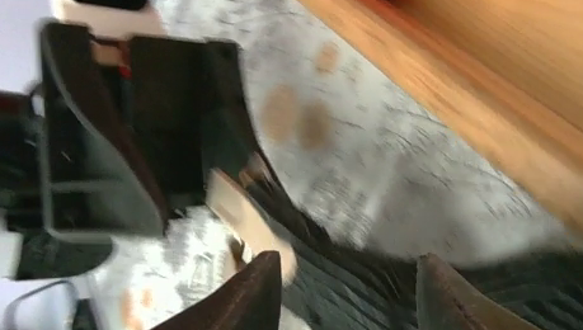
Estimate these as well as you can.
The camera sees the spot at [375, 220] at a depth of 276 millimetres.
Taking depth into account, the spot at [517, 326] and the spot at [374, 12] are 188 millimetres apart.
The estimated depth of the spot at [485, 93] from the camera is 209 millimetres.
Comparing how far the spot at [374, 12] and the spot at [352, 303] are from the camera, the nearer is the spot at [352, 303].
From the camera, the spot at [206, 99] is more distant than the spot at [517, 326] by 212 millimetres.
